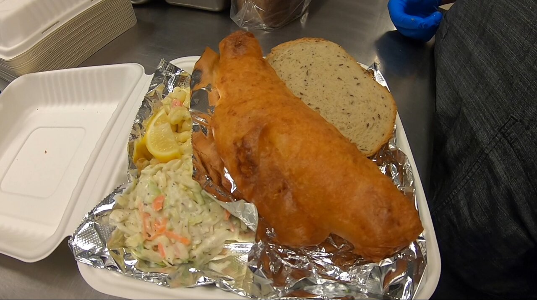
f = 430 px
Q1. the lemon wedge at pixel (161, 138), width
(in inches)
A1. 1.1 in.

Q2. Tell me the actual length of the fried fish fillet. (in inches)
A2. 7.7 in.

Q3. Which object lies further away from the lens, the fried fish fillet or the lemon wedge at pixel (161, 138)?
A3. The lemon wedge.

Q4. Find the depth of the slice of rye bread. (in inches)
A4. 15.2 in.

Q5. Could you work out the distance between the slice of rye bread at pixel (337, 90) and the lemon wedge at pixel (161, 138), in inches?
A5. 6.4 in.

